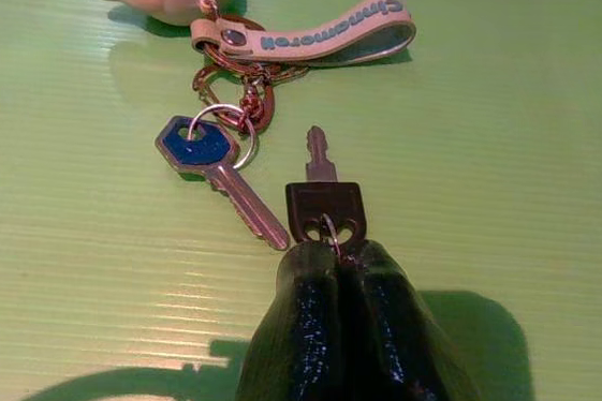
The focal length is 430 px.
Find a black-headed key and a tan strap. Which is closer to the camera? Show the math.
Black-headed key: at (323, 208), depth ≈ 11.5 cm
Tan strap: at (314, 40), depth ≈ 14.2 cm
Comparison: 11.5 < 14.2
Closer to the camera: black-headed key
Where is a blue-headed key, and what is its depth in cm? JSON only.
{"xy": [202, 148], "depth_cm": 12.2}
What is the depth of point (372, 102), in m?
0.141
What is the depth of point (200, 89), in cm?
13.5
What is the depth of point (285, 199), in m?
0.118
